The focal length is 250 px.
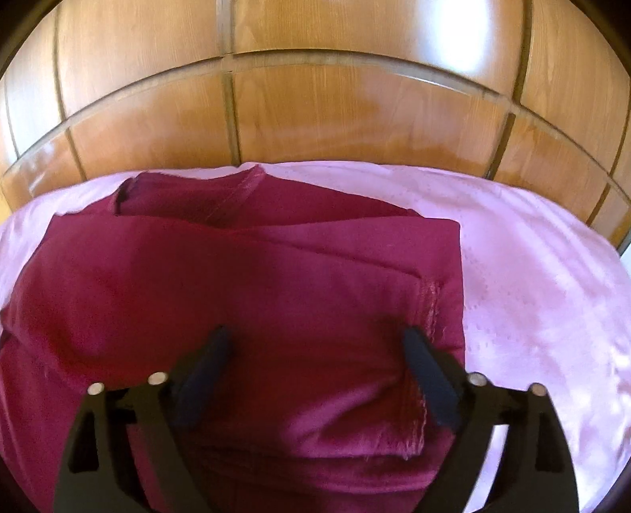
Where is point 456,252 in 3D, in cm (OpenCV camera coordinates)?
(8.7, -0.3, 13.4)

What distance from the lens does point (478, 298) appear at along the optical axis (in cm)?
14.1

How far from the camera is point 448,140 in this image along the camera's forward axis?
26.1 centimetres

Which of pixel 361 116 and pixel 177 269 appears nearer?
pixel 177 269

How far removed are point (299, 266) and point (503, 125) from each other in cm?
33.5

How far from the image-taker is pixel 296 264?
0.416 feet

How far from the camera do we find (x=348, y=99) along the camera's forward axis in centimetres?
24.2

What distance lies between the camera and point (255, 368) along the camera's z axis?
99 mm

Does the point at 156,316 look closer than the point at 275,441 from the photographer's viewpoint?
No

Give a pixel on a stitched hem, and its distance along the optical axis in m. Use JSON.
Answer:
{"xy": [429, 301], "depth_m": 0.118}

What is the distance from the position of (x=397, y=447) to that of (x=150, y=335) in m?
0.127

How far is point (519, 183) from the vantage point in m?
0.277

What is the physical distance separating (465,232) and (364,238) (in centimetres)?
11.0

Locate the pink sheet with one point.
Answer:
(534, 277)

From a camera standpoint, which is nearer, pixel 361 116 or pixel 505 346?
pixel 505 346

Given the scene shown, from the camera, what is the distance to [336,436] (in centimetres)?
8.2

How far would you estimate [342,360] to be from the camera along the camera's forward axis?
103mm

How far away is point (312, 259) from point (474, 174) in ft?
1.005

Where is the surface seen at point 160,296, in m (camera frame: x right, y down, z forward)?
(-0.081, 0.021, 0.110)
